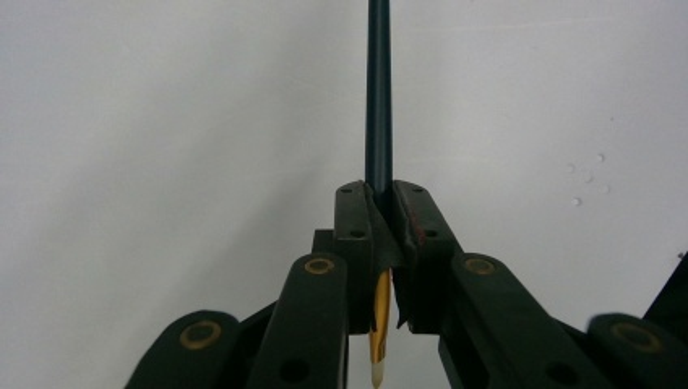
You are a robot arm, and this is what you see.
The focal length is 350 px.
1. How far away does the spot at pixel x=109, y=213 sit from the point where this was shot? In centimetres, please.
15.1
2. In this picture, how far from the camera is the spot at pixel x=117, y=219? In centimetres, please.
15.1
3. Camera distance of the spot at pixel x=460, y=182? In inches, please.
6.2
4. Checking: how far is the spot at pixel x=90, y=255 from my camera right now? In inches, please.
5.9
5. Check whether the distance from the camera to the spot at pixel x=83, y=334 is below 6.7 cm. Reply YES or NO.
NO
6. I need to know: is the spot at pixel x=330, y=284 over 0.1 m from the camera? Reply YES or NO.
NO
